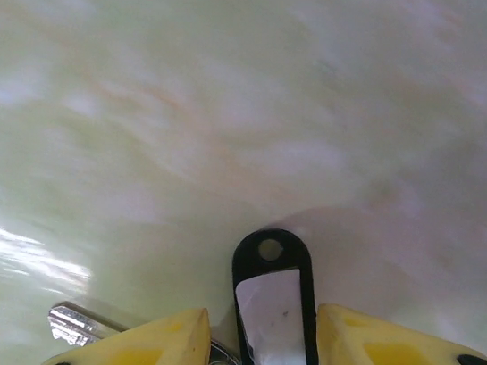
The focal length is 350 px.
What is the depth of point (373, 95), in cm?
9.8
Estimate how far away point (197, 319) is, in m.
0.08
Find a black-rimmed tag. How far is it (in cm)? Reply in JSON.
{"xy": [269, 253], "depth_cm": 9.5}
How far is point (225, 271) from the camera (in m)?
0.10
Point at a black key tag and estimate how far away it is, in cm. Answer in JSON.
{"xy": [275, 307], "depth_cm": 9.2}
